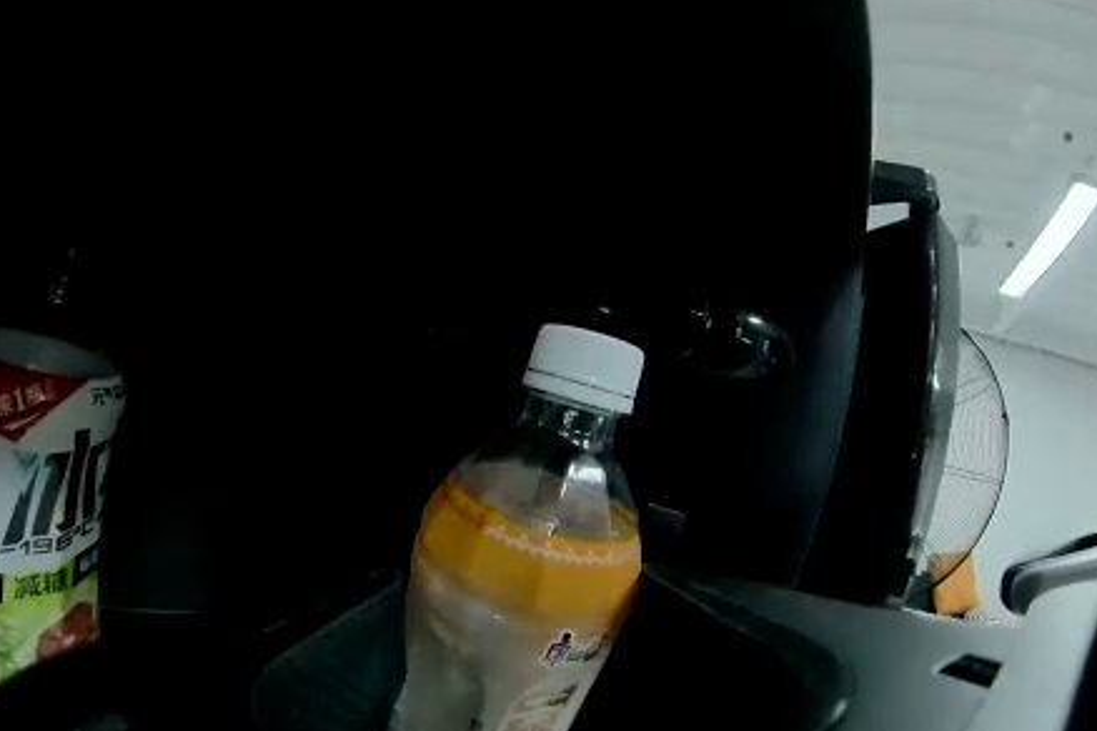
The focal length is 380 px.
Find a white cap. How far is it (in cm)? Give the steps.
Location: (589, 369)
Edges: (531, 352), (637, 382)
Size in the image = √((637 - 531)² + (382 - 352)²) = 110 px
Actual size ≈ 2.7 cm
Depth = focal length · actual size / size in the image = 380 · 2.7 / 110 = 9.3 cm
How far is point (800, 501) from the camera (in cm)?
13.7
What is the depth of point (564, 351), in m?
0.088
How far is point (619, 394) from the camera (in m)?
0.088
